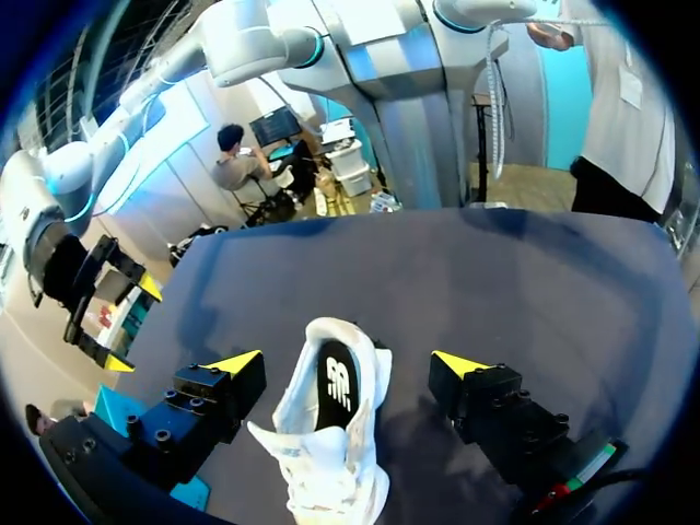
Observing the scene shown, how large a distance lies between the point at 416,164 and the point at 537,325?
1.932 feet

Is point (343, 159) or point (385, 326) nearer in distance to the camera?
point (385, 326)

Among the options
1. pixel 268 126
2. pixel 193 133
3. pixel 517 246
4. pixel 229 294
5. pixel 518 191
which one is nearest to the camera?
pixel 517 246

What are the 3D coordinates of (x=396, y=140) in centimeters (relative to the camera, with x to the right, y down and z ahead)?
(15.1, -39.8, 63.4)

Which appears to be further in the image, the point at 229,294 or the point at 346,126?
the point at 346,126

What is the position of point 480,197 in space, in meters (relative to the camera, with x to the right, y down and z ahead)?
(0.760, -0.404, 1.126)

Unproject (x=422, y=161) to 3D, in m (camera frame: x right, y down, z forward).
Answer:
(0.231, -0.329, 0.635)

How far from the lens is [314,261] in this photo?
1.544ft

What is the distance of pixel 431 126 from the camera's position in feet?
1.780

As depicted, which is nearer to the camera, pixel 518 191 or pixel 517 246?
pixel 517 246

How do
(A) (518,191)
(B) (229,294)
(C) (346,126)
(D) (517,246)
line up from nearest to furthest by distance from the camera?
(D) (517,246) → (B) (229,294) → (A) (518,191) → (C) (346,126)

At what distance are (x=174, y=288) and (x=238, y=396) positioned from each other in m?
0.807

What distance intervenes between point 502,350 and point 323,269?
0.341 meters

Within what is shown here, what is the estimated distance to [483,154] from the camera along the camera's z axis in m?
0.937

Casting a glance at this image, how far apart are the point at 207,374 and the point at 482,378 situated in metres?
0.100

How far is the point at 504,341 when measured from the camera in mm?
242

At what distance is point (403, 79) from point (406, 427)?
670 millimetres

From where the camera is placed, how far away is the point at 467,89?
0.423 meters

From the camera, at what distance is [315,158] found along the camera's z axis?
239.4 cm

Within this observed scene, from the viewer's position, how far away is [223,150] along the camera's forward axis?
1.422 metres

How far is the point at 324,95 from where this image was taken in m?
0.501

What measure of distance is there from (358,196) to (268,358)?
1936 mm

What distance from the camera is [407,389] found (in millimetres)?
254
